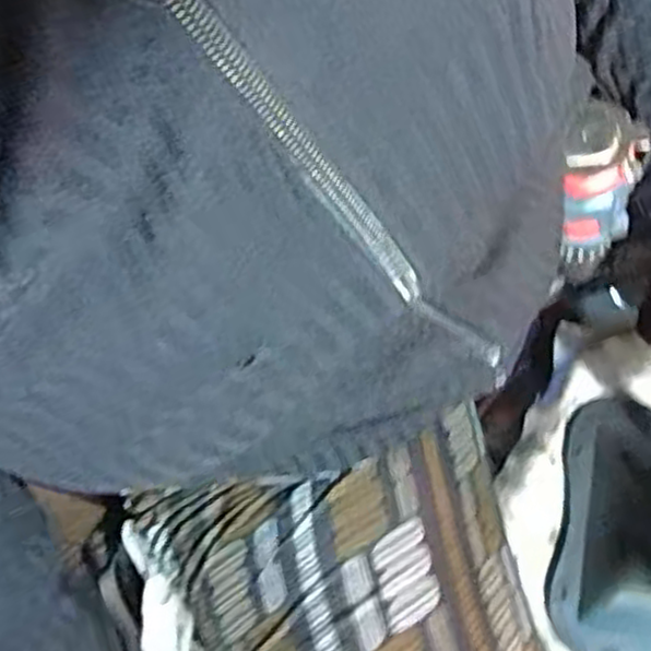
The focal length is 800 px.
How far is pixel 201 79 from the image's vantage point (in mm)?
179

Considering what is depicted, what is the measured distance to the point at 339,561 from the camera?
454 mm

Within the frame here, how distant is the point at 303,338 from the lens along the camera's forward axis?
0.831 ft

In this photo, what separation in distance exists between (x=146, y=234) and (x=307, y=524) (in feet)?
0.986

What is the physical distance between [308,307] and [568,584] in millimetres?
407

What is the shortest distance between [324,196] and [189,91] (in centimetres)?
4.6

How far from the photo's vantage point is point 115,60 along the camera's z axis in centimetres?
16.9

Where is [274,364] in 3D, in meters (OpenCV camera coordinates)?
(-0.015, 0.012, 0.257)

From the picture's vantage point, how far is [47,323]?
199 mm

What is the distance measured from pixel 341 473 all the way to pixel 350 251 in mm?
267

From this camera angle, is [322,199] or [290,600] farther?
[290,600]

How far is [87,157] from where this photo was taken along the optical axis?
0.178 m

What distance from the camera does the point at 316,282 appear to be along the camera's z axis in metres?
0.233

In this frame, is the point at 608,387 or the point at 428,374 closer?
the point at 428,374

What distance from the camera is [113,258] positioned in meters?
0.197

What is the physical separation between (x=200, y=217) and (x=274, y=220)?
0.78 inches

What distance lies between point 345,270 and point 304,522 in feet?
0.865

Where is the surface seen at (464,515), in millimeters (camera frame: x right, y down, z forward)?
(86, 116, 493)

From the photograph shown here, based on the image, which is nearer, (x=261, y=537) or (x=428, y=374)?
(x=428, y=374)

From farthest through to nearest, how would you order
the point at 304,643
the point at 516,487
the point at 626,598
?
the point at 516,487 → the point at 626,598 → the point at 304,643

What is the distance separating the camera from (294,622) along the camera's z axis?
1.482 feet

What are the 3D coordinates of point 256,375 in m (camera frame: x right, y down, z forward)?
(-0.021, 0.015, 0.257)

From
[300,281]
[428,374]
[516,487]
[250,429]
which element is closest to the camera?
[300,281]
